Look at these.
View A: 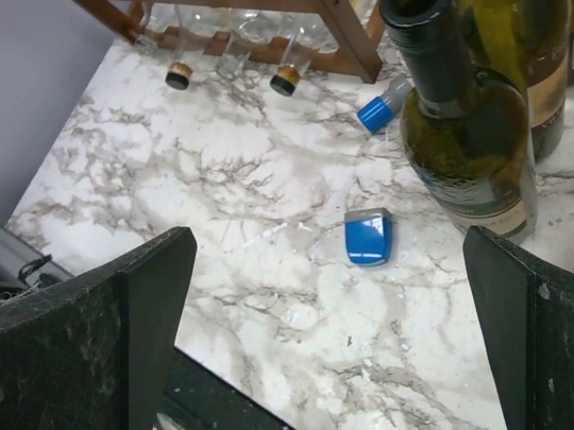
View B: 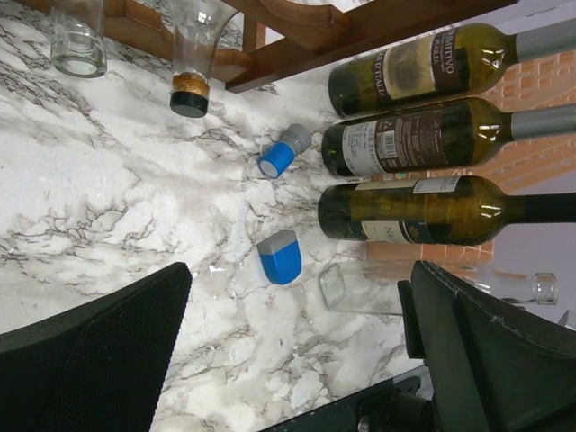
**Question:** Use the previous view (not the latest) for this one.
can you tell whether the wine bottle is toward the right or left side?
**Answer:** Right

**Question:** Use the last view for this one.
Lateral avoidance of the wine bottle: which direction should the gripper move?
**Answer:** Left

